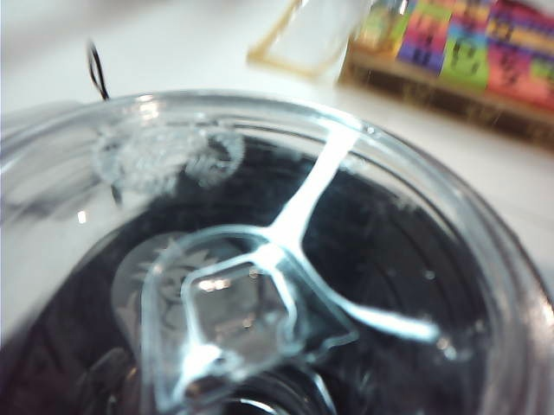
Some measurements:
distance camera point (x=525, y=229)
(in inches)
Depth: 14.1 in.

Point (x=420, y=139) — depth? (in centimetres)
Its depth is about 42.9 cm.

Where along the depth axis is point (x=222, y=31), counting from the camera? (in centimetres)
Around 52.5 cm.

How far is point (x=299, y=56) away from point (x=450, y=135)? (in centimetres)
It's about 21.4 cm.

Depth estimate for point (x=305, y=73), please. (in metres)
That's 0.486 m.

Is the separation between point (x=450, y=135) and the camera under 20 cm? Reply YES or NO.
NO

